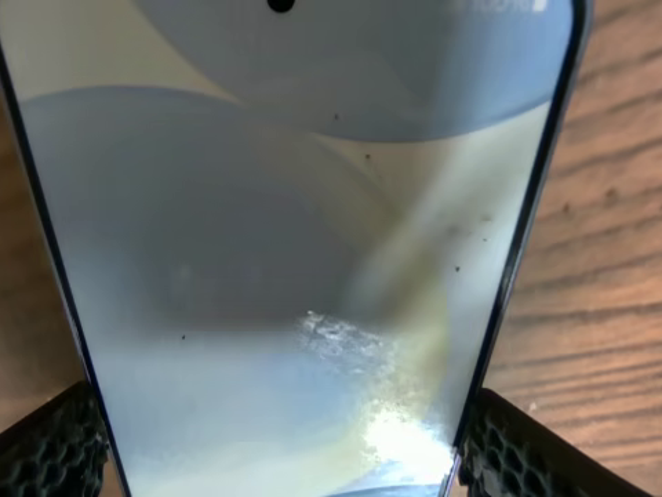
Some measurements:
Input: Ranking the point at (484, 436) and the point at (622, 453) by distance from the camera, which comes out farther? Format: JSON
Output: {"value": "point at (622, 453)"}
Input: Which sits closer to the camera, the point at (342, 129) or the point at (10, 351), in this frame? Format: JSON
Output: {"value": "point at (342, 129)"}
Input: Compute the depth of the point at (240, 238) in camera coordinates. [m] Format: JSON
Output: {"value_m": 0.071}
Input: the depth at the point at (266, 73) in m? Format: JSON
Output: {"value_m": 0.060}
Input: How far back from the lens is the point at (113, 192) in m? Format: JSON
Output: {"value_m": 0.067}
